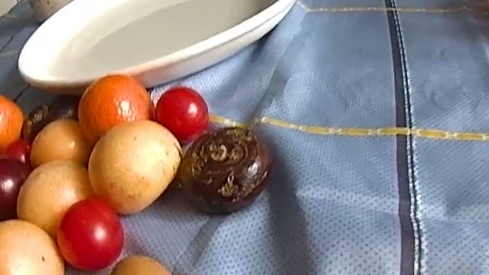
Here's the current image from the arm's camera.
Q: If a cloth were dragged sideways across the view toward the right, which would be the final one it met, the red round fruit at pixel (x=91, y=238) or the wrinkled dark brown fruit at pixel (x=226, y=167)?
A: The wrinkled dark brown fruit
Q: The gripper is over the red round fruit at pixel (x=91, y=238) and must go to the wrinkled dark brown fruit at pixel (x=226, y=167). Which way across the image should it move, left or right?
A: Right
